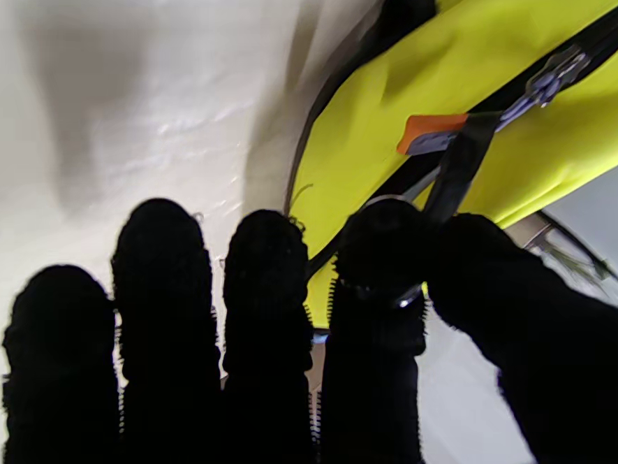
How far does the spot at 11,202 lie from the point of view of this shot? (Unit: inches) Around 4.0 in.
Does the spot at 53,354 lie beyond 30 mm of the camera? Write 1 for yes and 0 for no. 1
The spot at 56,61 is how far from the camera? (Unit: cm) The camera is 8.5 cm from the spot at 56,61.
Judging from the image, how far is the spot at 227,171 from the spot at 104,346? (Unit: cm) Best guess: 9.7 cm.
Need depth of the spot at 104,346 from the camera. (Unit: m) It's roughly 0.080 m from the lens.
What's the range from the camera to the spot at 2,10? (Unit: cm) 7.1 cm.
